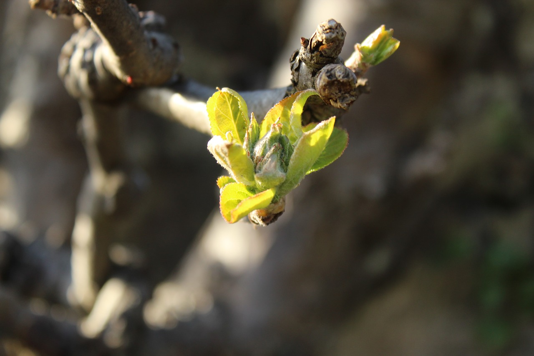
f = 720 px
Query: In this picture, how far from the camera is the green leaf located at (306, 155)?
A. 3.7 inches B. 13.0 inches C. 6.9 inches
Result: C
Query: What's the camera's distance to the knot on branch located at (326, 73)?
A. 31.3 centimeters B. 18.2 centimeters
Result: B
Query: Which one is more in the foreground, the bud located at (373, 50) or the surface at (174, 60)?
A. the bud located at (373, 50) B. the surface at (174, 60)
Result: A
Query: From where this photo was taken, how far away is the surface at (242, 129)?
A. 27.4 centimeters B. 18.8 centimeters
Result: B
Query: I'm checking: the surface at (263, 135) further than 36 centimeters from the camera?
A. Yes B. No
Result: B
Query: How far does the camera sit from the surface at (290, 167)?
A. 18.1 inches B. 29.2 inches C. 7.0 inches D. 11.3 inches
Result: C
